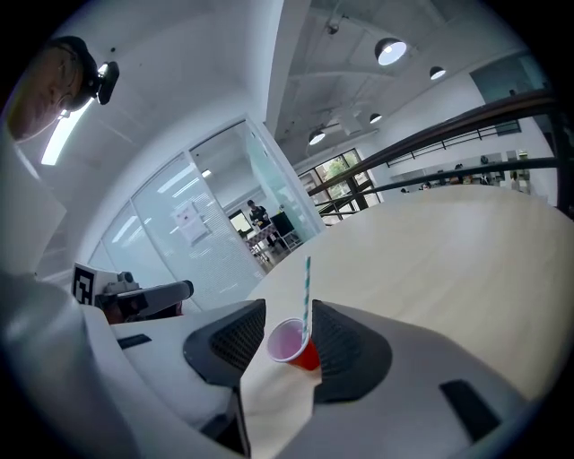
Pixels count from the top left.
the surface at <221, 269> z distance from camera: 159 centimeters
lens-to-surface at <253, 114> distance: 145 centimeters
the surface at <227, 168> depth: 362 centimeters
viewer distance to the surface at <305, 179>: 504 centimeters
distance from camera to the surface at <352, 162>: 535 centimeters
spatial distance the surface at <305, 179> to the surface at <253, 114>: 380 centimeters
